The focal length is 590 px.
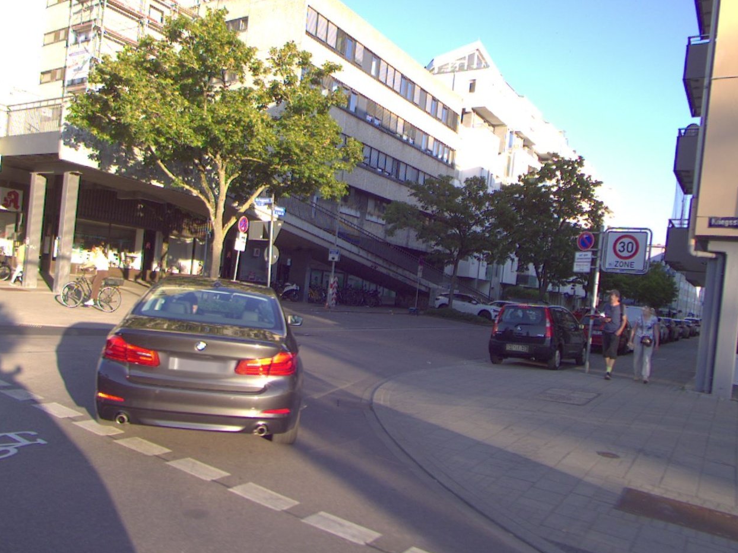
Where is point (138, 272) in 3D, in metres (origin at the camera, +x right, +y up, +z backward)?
(-13.88, 0.21, -34.58)

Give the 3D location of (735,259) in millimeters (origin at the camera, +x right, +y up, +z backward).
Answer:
(6777, 296, -11168)

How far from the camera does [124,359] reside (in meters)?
4.39

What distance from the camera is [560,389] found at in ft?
35.2

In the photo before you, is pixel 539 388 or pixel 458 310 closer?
pixel 539 388

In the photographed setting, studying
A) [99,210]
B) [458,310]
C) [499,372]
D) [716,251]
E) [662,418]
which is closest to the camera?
[662,418]

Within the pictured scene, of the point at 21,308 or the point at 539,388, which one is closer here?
the point at 539,388

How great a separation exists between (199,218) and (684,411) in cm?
2652

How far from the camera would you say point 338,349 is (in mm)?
14120

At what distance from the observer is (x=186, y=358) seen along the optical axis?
451 cm

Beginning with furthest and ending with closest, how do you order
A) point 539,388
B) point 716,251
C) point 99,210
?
point 99,210 > point 716,251 > point 539,388

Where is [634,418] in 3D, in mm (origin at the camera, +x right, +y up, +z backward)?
(3771, -1959, -8470)

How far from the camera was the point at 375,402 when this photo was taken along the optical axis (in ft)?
27.9

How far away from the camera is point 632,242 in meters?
13.0

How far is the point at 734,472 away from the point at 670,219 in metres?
14.2

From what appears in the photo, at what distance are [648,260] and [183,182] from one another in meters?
17.2

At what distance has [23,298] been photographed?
1762 centimetres

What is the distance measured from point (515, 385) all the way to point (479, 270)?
55.0 m

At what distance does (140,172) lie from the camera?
21344 mm

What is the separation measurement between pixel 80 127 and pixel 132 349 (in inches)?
637

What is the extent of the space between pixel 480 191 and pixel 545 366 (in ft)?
64.2

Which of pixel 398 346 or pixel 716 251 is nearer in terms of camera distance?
pixel 716 251

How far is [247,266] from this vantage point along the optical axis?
37930 mm
